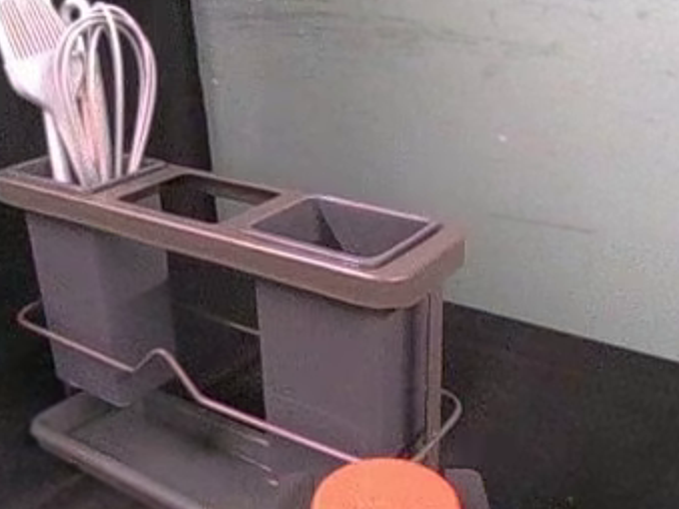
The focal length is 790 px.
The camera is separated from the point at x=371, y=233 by 12.9 inches.
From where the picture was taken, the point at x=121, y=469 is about 16.0 inches away.
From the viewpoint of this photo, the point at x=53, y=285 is 15.7 inches away.
